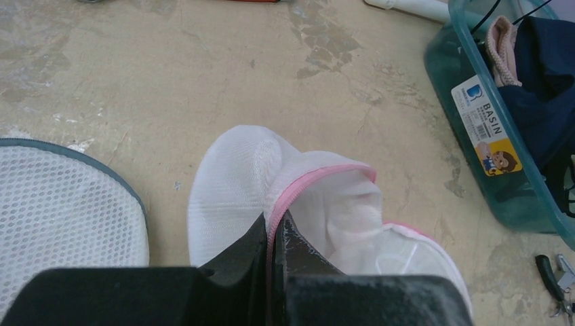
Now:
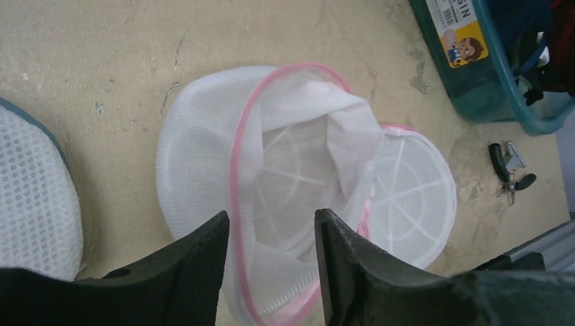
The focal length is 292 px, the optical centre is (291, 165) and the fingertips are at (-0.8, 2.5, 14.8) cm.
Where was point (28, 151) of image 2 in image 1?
[125, 216]
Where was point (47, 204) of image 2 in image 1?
[127, 260]
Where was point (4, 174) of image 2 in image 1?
[106, 232]
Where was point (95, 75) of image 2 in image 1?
[180, 161]
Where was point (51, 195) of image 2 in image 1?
[131, 253]
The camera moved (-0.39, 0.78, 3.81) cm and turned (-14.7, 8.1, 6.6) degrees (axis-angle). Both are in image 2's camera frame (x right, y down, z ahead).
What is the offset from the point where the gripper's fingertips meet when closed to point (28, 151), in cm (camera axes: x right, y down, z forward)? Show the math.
In image 1: (125, 216)
Lens distortion: small
Without the rotation = (125, 216) rotated by (14.7, -8.1, -6.6) degrees = (73, 164)
Parallax in x = 73 - 28 = 45 px
Pixels from centre = 73 - 291 = -218 px
Depth = (focal length · move right - pixels from centre · move ahead) / parallax = (292 · (-0.39) - (-218) · 3.81) / 45 = (-113.88 - (-830.58)) / 45 = 716.7 / 45 = 15.9 cm
Right of the camera ≈ -14.6 cm
Down from the camera ≈ -0.8 cm
From the fingertips = (right, down, depth) - fingertips = (-14.6, -0.8, 15.9) - (-0.8, 2.5, 14.8) = (-13.8, -3.3, 1.1) cm
If I closed now, would that point be between the fingertips? no
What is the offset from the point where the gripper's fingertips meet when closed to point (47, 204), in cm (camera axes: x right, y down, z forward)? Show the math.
In image 1: (127, 260)
Lens distortion: small
Without the rotation = (127, 260) rotated by (14.7, -8.1, -6.6) degrees = (88, 208)
Parallax in x = 88 - 47 = 41 px
Pixels from centre = 88 - 291 = -203 px
Depth = (focal length · move right - pixels from centre · move ahead) / parallax = (292 · (-0.39) - (-203) · 3.81) / 41 = (-113.88 - (-773.43)) / 41 = 659.55 / 41 = 16.1 cm
Right of the camera ≈ -13.6 cm
Down from the camera ≈ 2.2 cm
From the fingertips = (right, down, depth) - fingertips = (-13.6, 2.2, 16.1) - (-0.8, 2.5, 14.8) = (-12.8, -0.3, 1.3) cm
If I closed now, would that point be between the fingertips? no
